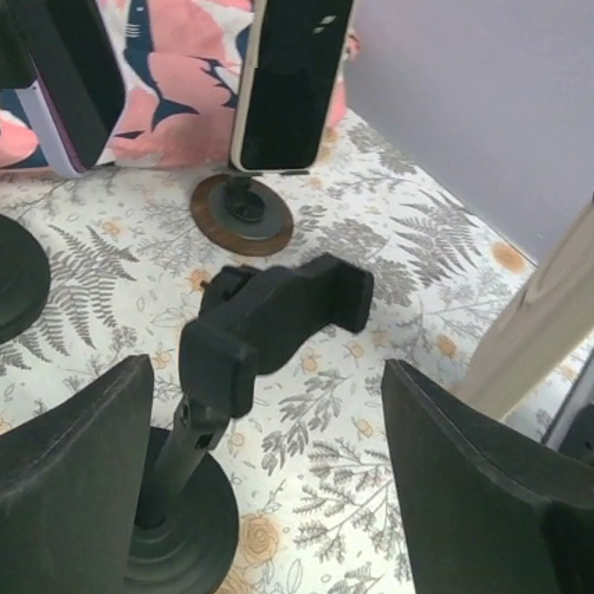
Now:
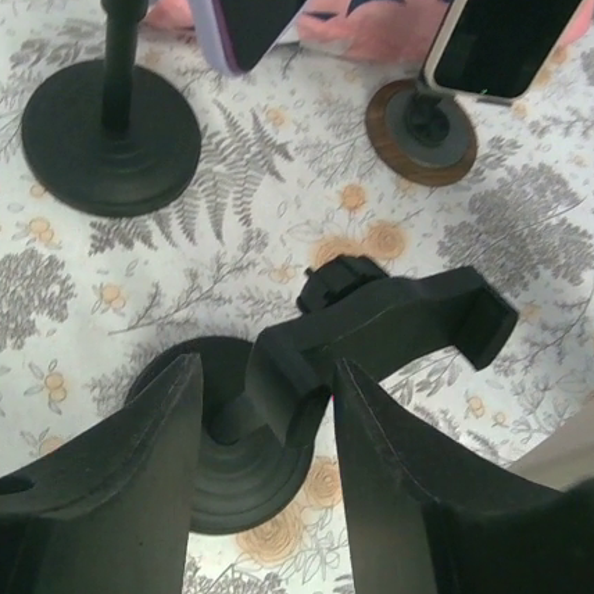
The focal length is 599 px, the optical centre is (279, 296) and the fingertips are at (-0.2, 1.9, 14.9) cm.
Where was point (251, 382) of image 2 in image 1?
[188, 374]
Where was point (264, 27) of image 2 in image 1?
[97, 131]
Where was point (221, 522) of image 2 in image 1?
out of view
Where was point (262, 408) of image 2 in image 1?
[201, 394]
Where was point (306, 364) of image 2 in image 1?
[232, 337]
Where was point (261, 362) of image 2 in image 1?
[193, 349]
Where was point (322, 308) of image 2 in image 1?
[225, 301]
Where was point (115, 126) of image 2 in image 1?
out of view
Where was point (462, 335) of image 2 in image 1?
[337, 312]
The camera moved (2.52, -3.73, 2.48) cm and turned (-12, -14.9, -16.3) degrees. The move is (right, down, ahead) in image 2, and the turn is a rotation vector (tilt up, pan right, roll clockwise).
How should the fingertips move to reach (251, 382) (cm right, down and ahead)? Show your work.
In image 1: (188, 374)
Lens distortion: small
Corrected for the turn = (188, 374) rotated by (12, 14.9, 16.3) degrees = (343, 243)
Disparity in y = 243 - 382 = -139 px
Pixels from centre = 243 - 296 = -53 px
Depth = (focal length * move down - pixels from centre * move ahead) / disparity = (599 * (-3.73) - (-53) * 2.48) / (-139) = (-2234.27 - (-131.44)) / (-139) = -2102.83 / (-139) = 15.1 cm
Right of the camera = (x - centre x) * depth / focal length = (251 - 279) * 15.1 / 599 = -0.7 cm
Down from the camera = (y - centre y) * depth / focal length = (382 - 296) * 15.1 / 599 = 2.2 cm
From the fingertips = (right, down, depth) - fingertips = (-0.7, 2.2, 15.1) - (-0.2, 1.9, 14.9) = (-0.5, 0.3, 0.2) cm
Between the fingers? yes
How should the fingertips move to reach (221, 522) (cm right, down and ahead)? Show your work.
In image 1: out of view, so can't triangulate
Depth ~ 32.6 cm
Right of the camera = (x - centre x) * depth / focal length = (221 - 279) * 32.6 / 599 = -3.2 cm
Down from the camera = (y - centre y) * depth / focal length = (522 - 296) * 32.6 / 599 = 12.3 cm
From the fingertips = (right, down, depth) - fingertips = (-3.2, 12.3, 32.6) - (-0.2, 1.9, 14.9) = (-3.0, 10.4, 17.7) cm
Between the fingers? no
